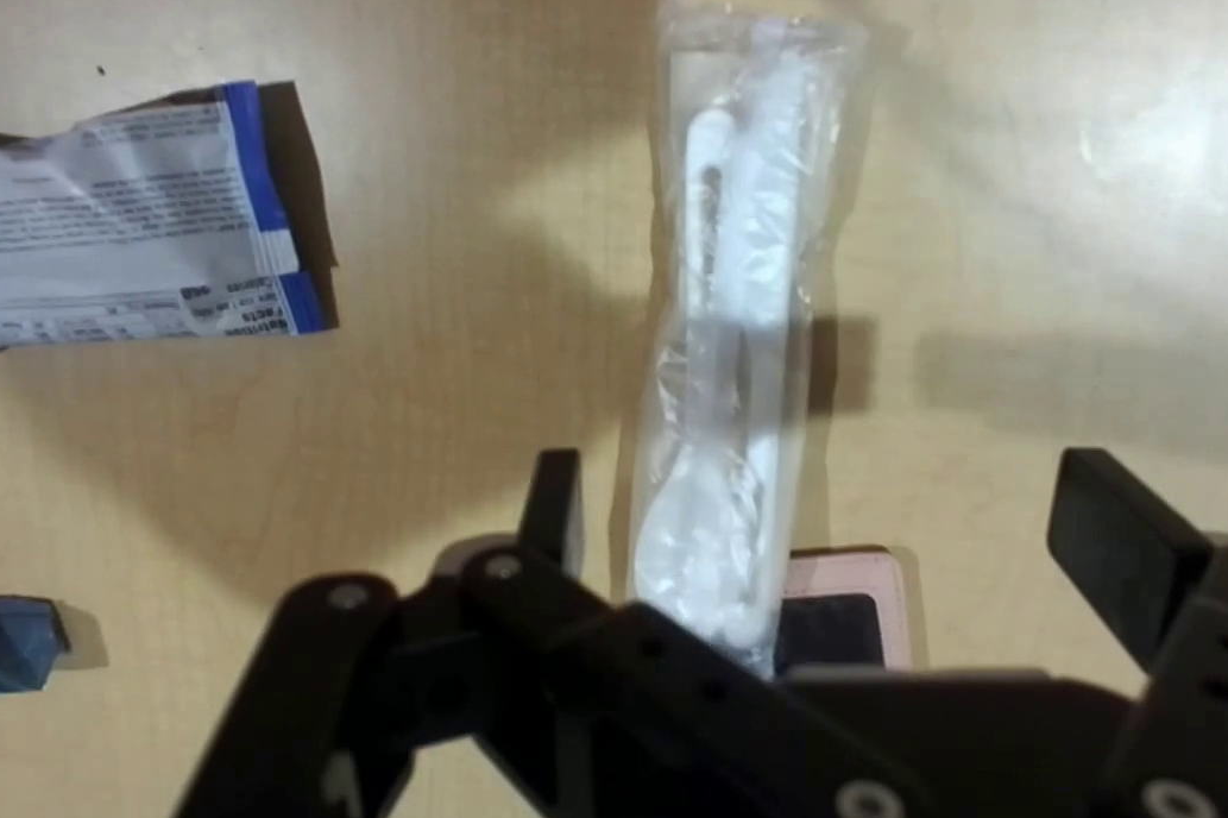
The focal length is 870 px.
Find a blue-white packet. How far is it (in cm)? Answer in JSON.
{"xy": [101, 232], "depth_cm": 24.4}
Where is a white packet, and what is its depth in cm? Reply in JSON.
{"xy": [762, 71], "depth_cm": 22.4}
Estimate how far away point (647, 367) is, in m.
0.258
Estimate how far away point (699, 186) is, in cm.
22.8
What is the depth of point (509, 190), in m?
0.247
